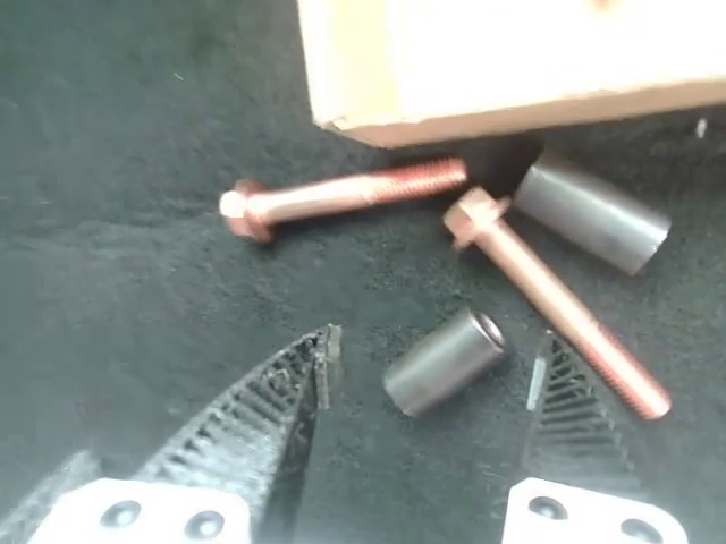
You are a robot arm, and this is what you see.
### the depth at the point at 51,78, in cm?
The point at 51,78 sits about 21.1 centimeters away.

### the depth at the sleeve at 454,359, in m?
Its depth is about 0.138 meters.

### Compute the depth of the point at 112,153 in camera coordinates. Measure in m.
0.210 meters from the camera.

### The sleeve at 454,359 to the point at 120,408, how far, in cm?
My estimate is 15.9 centimeters.

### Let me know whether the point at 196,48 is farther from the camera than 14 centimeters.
Yes

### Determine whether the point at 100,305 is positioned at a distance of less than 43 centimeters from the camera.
Yes

